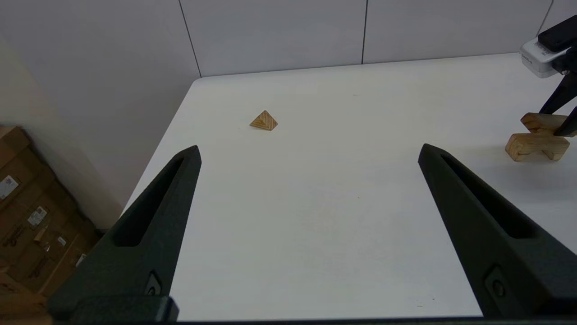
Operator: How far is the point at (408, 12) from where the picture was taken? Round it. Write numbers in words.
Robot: Sixty-four centimetres.
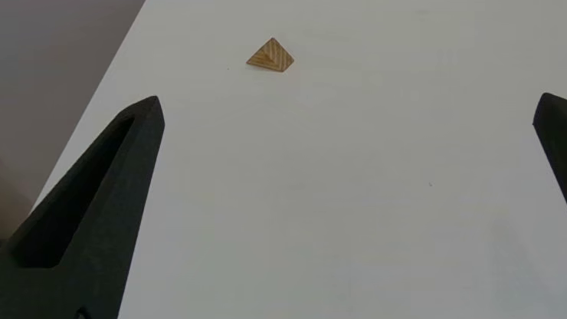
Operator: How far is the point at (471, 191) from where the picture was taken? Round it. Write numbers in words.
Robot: Thirty-seven centimetres.
